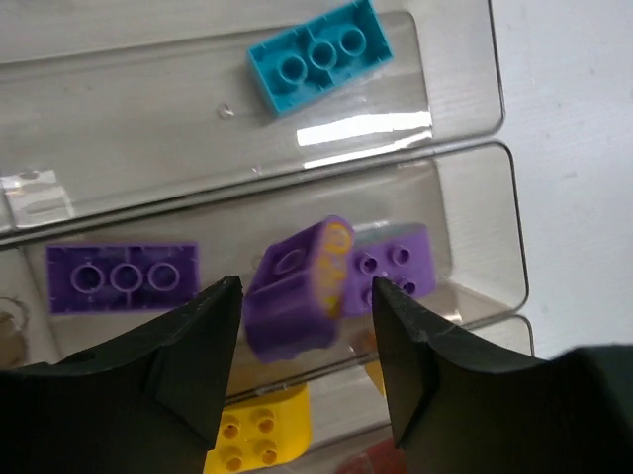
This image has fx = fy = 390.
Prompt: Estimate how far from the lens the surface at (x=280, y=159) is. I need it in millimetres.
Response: ~204mm

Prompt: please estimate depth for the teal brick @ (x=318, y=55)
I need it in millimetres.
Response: ~182mm

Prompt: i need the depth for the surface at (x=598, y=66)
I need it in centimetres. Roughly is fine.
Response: ~24cm

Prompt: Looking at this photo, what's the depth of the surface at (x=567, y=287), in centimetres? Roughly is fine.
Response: ~26cm

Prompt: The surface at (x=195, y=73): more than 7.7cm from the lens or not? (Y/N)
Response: Y

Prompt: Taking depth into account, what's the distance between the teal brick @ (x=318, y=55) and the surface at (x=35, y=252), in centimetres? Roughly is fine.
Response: ~16cm

